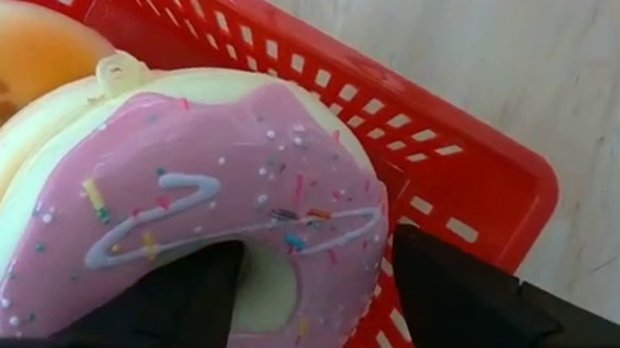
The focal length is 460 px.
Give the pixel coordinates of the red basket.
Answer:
(439, 171)

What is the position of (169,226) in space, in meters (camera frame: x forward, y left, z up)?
(0.075, 0.024, -0.009)

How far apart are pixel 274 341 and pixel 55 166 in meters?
0.06

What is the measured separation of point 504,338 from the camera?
0.221 feet

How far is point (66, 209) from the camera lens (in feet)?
0.22

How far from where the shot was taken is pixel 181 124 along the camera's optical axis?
2.85 inches

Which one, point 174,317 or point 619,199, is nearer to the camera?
point 174,317

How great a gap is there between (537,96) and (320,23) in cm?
7.4

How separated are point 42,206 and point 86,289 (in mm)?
15

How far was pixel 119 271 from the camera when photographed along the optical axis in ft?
0.24

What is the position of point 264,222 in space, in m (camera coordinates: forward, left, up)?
(0.082, 0.008, -0.009)

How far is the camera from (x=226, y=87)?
0.259 ft

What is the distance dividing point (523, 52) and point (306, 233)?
0.10 m

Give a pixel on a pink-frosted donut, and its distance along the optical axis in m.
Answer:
(174, 198), 0.073 m

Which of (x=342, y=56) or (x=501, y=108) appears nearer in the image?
(x=342, y=56)

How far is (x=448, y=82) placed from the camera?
15.0cm

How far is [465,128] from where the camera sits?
0.10 metres

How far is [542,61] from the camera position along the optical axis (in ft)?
0.49
